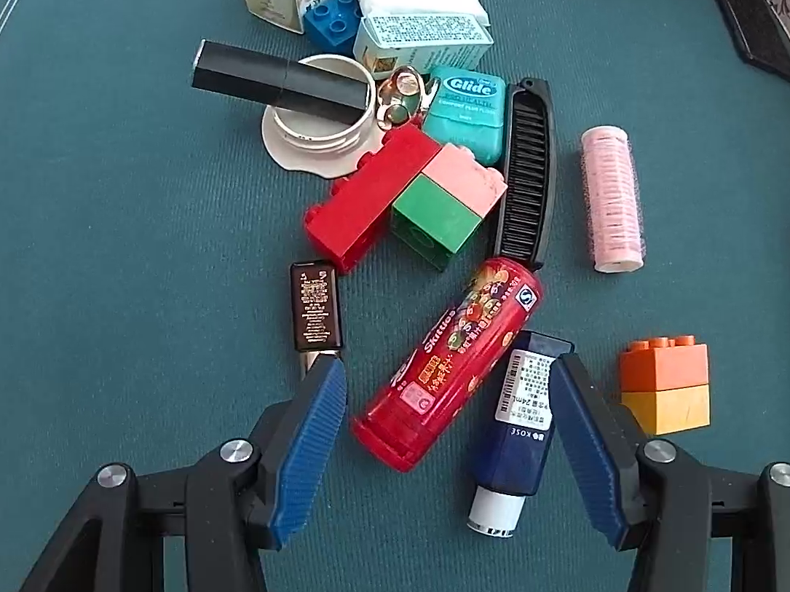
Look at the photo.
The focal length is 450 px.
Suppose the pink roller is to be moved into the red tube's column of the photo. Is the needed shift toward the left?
yes

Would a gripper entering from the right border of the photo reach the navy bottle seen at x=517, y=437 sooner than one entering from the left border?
yes

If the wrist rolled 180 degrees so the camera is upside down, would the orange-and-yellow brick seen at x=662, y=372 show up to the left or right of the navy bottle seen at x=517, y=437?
left

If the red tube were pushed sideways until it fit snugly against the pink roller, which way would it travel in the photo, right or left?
right

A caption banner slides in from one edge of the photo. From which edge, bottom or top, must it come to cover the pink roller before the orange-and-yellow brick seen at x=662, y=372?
top

